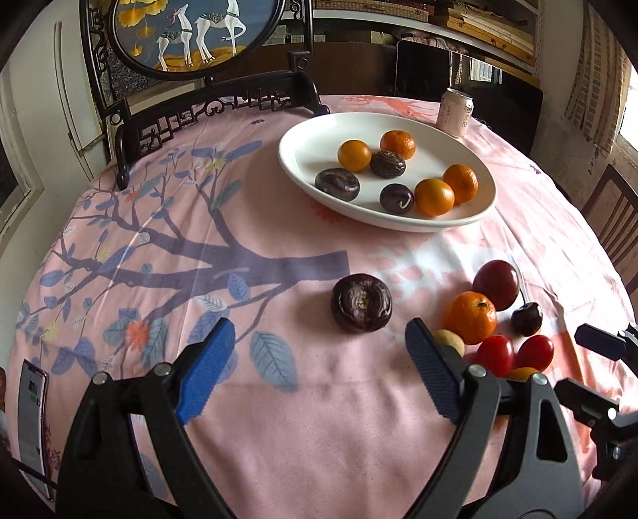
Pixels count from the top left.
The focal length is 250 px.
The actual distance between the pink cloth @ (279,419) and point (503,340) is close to 14.8 cm.
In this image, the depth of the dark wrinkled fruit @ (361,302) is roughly 15.0 cm.
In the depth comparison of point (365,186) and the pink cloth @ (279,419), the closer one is the pink cloth @ (279,419).
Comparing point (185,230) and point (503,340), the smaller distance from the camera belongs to point (503,340).
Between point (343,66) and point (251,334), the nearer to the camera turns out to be point (251,334).
